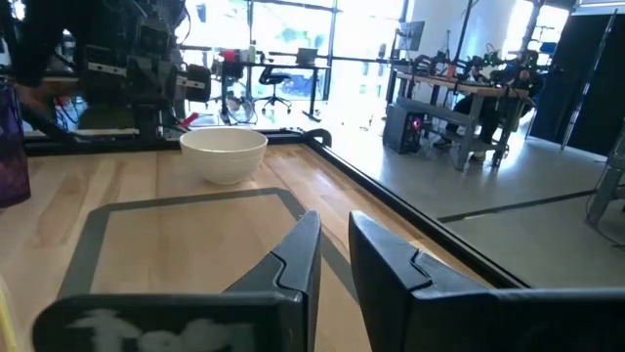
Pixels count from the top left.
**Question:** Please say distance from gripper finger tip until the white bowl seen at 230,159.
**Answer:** It's 43.2 centimeters.

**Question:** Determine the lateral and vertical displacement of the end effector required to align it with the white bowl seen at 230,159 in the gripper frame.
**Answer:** It's 14.1 centimeters left and 10.6 centimeters down in the gripper's frame.

